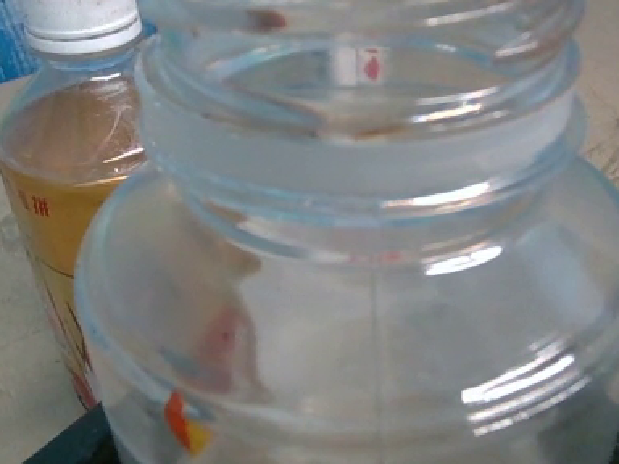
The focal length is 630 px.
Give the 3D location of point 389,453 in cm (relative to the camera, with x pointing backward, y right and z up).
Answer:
(-4.1, 0.5, -1.4)

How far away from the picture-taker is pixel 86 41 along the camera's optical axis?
0.166m

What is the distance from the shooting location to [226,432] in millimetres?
43

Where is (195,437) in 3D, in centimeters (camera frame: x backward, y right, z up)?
(-4.4, -0.7, -1.4)

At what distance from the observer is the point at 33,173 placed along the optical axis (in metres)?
0.179

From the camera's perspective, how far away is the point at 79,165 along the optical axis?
0.580 ft

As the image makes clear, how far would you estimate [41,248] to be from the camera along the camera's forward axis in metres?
0.197

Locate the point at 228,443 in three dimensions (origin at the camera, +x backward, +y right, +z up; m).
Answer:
(-0.043, -0.005, -0.014)

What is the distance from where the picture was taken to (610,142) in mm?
427

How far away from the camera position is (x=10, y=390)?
29.2 cm

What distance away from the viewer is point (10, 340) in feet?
1.028

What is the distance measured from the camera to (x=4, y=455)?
270 millimetres
